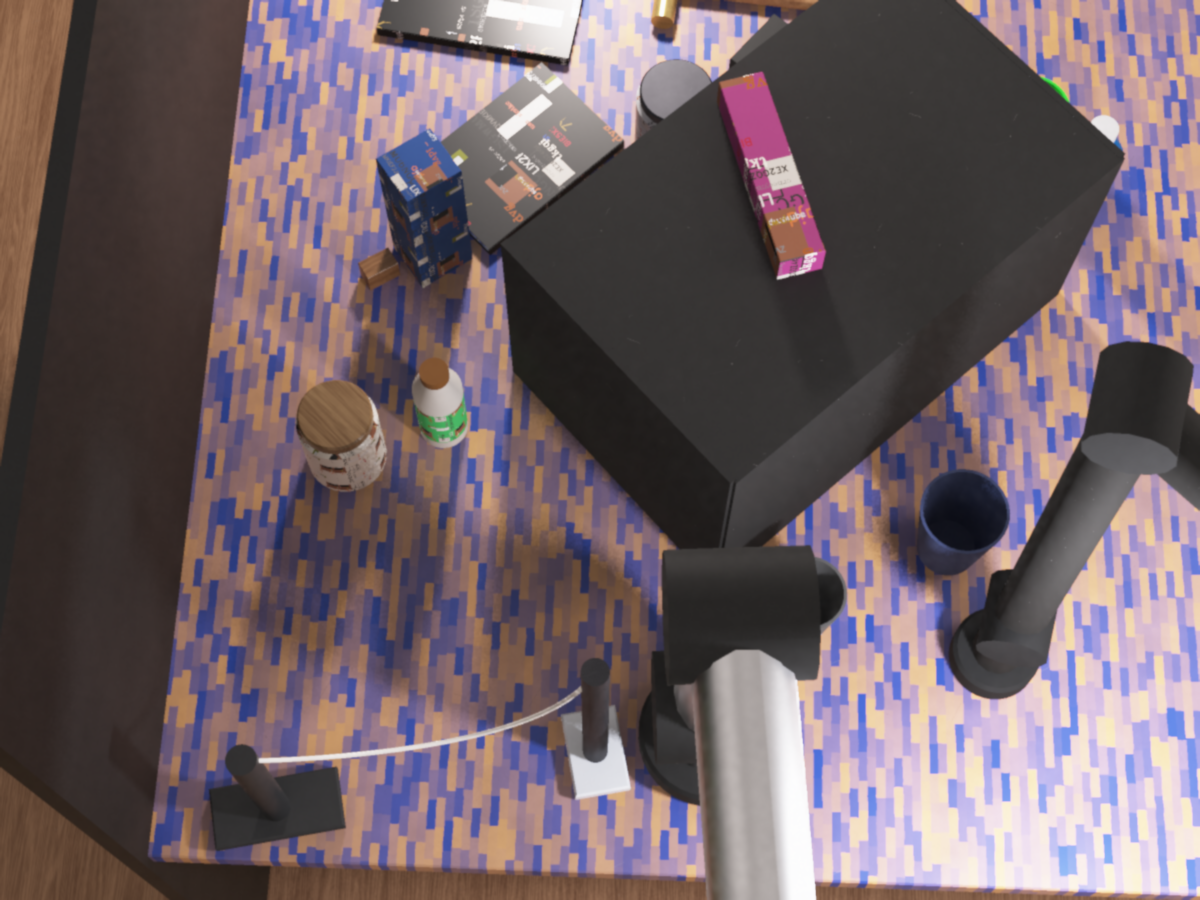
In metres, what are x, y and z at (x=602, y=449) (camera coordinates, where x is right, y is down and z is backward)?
(0.003, -0.001, -2.063)

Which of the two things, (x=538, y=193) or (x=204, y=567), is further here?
(x=538, y=193)

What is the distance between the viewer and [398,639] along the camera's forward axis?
2.040 m

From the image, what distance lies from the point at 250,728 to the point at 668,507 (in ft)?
1.562

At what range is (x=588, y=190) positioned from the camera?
1.894 m

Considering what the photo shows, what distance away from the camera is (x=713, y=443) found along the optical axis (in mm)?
1800

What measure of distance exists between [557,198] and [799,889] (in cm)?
96.7

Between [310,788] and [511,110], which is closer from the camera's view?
[310,788]

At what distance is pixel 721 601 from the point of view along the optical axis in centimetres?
153.1

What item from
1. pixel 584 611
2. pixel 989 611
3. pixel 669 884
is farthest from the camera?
pixel 669 884

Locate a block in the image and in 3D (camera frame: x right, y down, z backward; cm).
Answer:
(379, 268), at (-23.9, -19.7, -216.3)

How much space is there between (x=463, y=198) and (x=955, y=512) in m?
0.606

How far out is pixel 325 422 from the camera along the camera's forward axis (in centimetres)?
200.0

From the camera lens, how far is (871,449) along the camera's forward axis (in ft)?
6.890

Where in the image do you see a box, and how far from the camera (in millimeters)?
[770,176], 1859 millimeters

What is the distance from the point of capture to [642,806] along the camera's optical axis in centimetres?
197.8

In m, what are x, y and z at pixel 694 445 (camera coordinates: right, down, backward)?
(0.085, -0.004, -1.798)

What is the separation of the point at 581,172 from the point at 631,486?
38.5cm

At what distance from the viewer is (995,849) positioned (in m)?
1.963
